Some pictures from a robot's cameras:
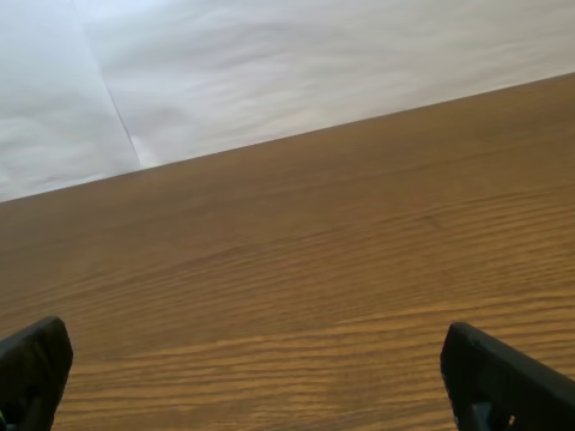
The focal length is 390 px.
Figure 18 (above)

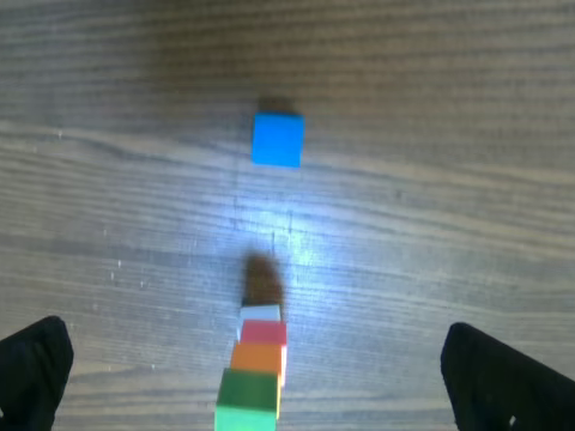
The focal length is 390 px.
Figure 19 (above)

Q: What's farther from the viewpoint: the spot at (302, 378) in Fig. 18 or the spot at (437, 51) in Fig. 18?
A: The spot at (437, 51) in Fig. 18
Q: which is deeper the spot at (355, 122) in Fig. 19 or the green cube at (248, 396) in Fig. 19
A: The spot at (355, 122) in Fig. 19
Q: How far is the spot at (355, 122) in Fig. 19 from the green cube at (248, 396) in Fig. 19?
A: About 15.6 centimetres
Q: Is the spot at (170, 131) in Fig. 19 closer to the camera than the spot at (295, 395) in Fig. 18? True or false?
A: True
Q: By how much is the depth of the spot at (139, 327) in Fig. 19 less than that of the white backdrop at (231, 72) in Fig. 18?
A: 31.3 centimetres
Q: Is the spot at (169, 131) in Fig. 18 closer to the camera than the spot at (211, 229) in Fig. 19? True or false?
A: False
